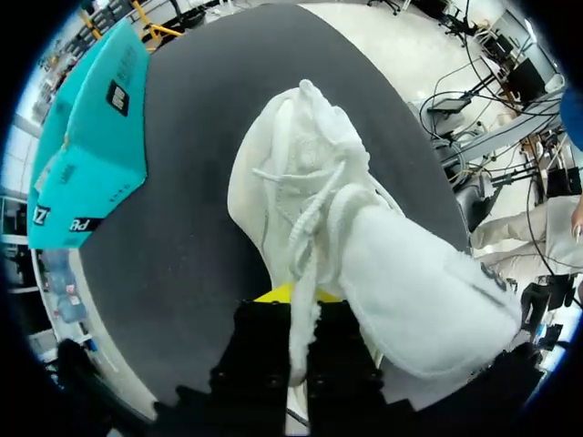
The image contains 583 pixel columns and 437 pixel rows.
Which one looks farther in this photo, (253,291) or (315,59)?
(315,59)

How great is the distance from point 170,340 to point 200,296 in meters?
0.11

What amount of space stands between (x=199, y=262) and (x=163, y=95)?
0.29m

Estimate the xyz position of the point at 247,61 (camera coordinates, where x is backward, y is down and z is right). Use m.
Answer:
(-0.236, -0.253, -0.081)

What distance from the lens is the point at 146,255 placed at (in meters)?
0.21

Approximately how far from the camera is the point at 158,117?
0.23 m

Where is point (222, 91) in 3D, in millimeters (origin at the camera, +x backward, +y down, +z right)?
(-229, -183, -110)

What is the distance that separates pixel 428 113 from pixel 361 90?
0.78 m

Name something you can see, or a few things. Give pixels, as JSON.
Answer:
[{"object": "shoe", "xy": [364, 237]}, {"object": "teal box", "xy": [86, 155]}]

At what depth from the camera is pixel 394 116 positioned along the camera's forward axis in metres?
0.23

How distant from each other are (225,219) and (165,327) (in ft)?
0.65

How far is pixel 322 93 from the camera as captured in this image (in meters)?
0.23

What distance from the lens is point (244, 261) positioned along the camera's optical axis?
211mm

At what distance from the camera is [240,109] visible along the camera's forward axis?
0.744 feet

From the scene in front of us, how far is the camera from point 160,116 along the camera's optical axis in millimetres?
225

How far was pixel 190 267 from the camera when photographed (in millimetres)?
208

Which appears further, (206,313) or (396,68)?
(396,68)

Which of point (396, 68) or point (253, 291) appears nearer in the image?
point (253, 291)
